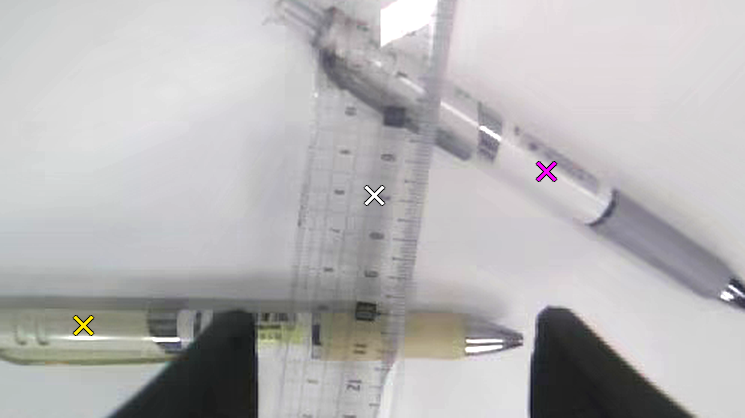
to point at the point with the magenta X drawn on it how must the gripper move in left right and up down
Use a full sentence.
Lining the jaws up with the point with the magenta X drawn on it requires a translation of 3.7 cm right and 0.8 cm up.
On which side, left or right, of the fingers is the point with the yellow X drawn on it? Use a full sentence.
Measured against the claw, the point with the yellow X drawn on it lies left.
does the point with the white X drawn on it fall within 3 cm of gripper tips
Nope.
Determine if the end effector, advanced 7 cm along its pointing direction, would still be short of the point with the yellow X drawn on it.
Nope.
